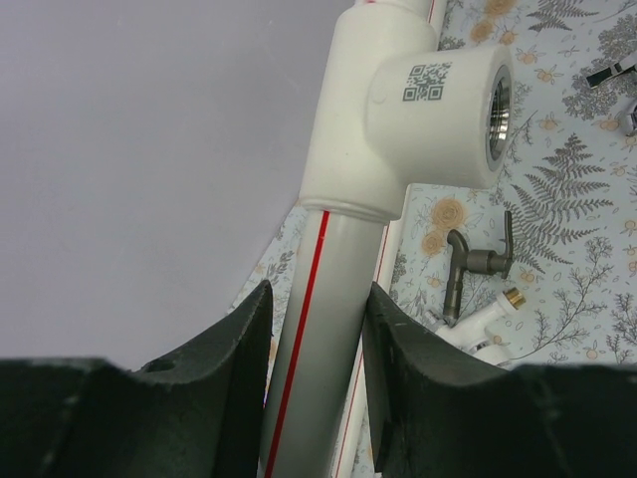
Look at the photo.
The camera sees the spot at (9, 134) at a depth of 0.384 m.
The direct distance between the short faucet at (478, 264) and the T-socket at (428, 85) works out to 0.383 m.
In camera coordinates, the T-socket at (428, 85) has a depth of 0.097 m.
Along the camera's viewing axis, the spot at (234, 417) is 0.079 m out.
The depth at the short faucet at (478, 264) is 0.444 m.
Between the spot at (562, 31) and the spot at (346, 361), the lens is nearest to the spot at (346, 361).
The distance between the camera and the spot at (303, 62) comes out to 0.539 m.
